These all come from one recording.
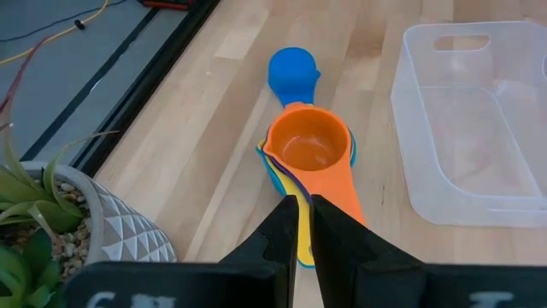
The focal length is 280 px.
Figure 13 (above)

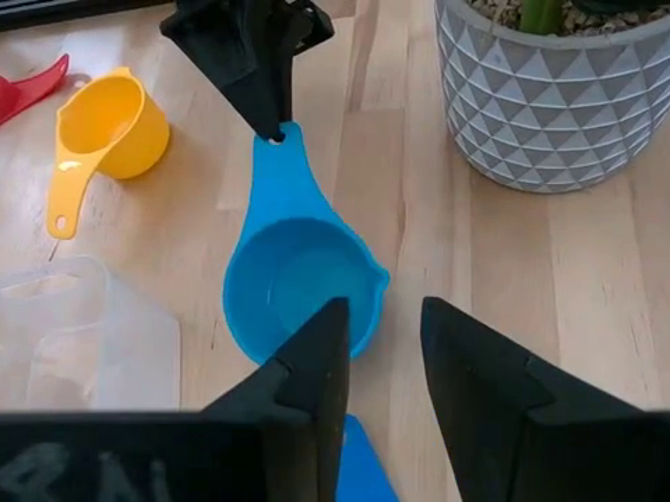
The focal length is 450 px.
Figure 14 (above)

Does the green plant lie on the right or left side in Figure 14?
Right.
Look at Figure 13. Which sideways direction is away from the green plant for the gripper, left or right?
Right.
